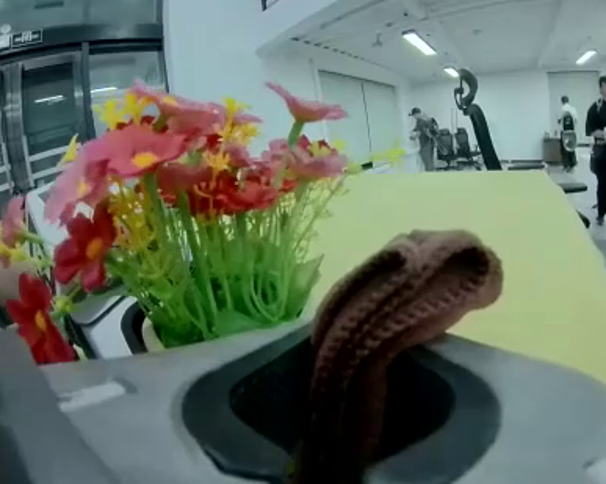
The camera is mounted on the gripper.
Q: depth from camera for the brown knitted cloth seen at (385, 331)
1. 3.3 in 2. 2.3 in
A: 1. 3.3 in
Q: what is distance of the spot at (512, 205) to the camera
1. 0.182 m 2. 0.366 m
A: 2. 0.366 m
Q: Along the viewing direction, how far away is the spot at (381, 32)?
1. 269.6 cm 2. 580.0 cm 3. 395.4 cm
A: 1. 269.6 cm
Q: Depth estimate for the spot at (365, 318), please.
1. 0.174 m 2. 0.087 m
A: 2. 0.087 m
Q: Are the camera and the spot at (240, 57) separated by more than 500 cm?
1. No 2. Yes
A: 1. No
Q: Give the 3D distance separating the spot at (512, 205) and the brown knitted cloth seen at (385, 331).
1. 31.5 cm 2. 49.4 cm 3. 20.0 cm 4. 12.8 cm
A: 2. 49.4 cm
